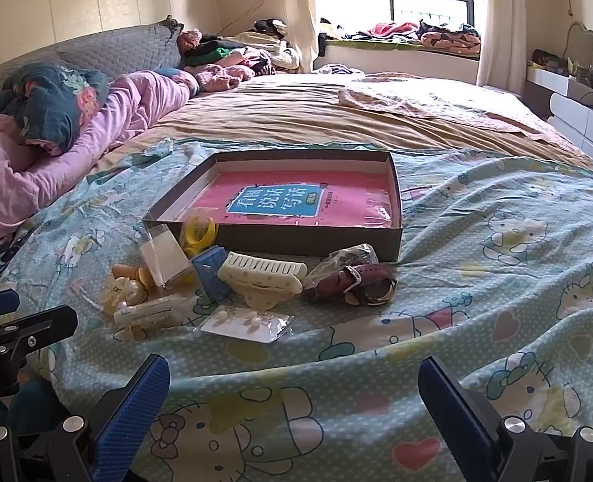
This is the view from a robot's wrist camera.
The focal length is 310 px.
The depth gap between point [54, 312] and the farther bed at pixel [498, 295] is 12.1 cm.
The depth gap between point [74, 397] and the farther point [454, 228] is 13.7 cm.
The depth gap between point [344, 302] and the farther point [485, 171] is 17.3 cm.
